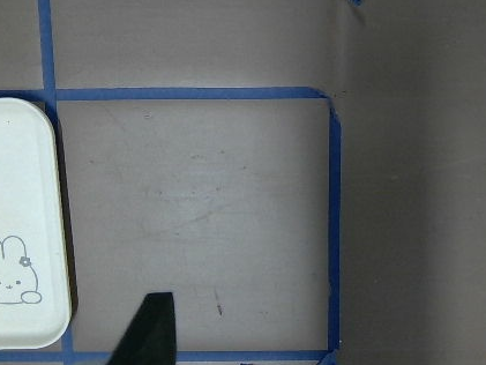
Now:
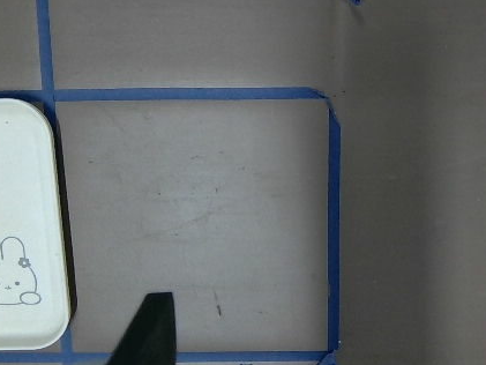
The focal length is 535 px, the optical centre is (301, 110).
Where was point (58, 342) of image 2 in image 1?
[59, 341]
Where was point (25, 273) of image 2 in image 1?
[27, 272]
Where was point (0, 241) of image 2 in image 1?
[1, 241]
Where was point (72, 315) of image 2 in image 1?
[73, 315]
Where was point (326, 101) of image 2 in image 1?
[327, 100]
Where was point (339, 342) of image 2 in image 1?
[340, 341]
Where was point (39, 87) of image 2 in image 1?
[41, 86]
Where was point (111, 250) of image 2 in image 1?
[112, 249]
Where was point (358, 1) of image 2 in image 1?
[359, 1]
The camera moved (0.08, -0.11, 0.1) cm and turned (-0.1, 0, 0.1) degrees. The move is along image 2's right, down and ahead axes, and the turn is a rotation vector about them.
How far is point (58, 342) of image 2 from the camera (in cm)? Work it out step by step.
Same point in image 1: (59, 341)
Lens distortion: small
Corrected for the turn = (59, 341) rotated by (0.1, 0, -0.1) degrees = (60, 340)
Disparity in x = 60 - 58 = 2 px, too small to triangulate
Depth ≈ 48.2 cm
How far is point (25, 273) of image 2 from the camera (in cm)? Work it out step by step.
Same point in image 1: (27, 272)
Lens distortion: small
Corrected for the turn = (27, 272) rotated by (0.1, 0, -0.1) degrees = (27, 271)
Disparity in x = 27 - 25 = 2 px, too small to triangulate
Depth ≈ 47.0 cm
